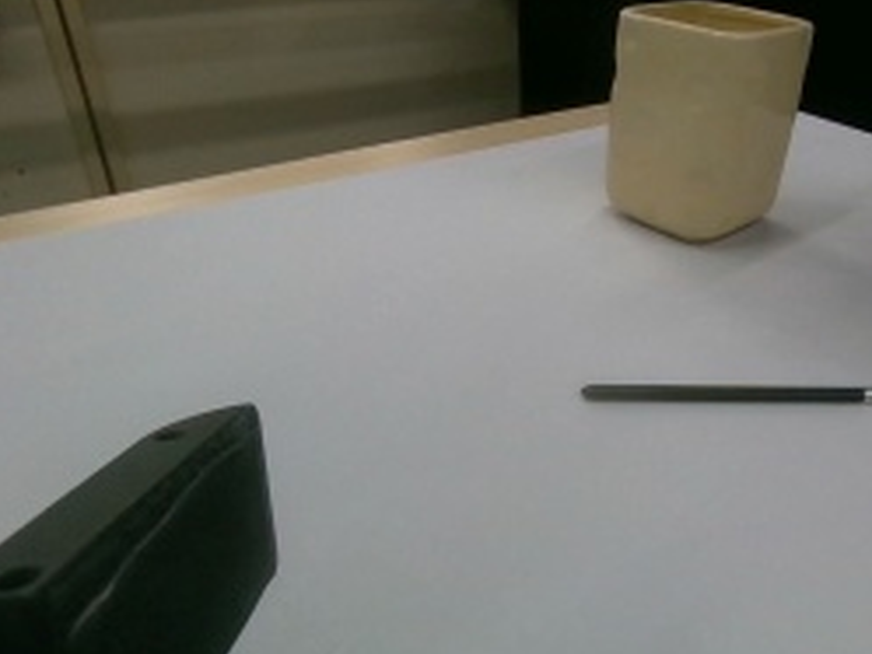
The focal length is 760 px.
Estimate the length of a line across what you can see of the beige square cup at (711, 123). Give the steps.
Real size ≈ 9.8 cm
Opposite edges: (611, 104), (790, 138)
Apparent size = √((790 − 611)² + (138 − 104)²) = 182 px
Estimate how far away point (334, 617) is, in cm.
20.7
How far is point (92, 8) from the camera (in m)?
1.229
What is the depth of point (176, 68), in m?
1.351
